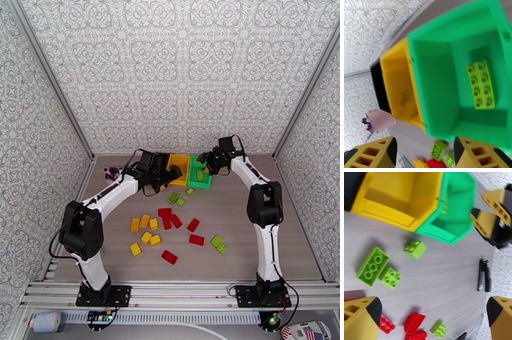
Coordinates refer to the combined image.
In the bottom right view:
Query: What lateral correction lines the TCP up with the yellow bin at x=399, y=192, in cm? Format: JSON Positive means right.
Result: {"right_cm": -6}
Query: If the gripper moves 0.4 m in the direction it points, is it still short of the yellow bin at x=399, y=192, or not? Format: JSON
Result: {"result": false}
